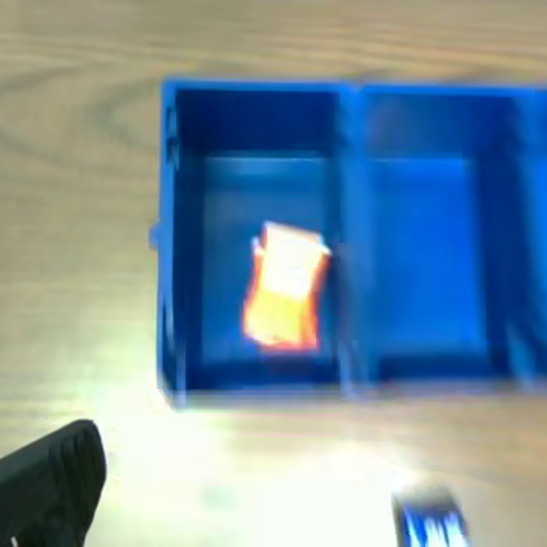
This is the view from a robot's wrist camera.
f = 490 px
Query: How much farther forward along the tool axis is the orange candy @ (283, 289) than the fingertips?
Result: 0.180 metres
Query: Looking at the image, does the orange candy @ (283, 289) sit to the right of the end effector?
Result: No
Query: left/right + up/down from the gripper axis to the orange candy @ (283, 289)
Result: Left: 0.039 metres and down: 0.061 metres
